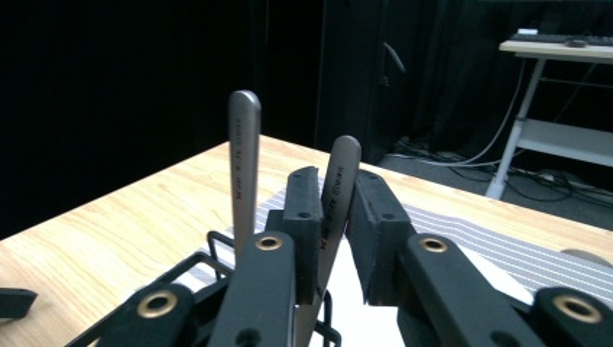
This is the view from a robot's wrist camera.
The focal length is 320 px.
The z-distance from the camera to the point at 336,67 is 143.6 cm.
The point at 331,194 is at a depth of 9.7 cm.
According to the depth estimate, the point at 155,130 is 121.7 cm from the camera.
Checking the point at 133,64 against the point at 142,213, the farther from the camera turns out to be the point at 133,64.
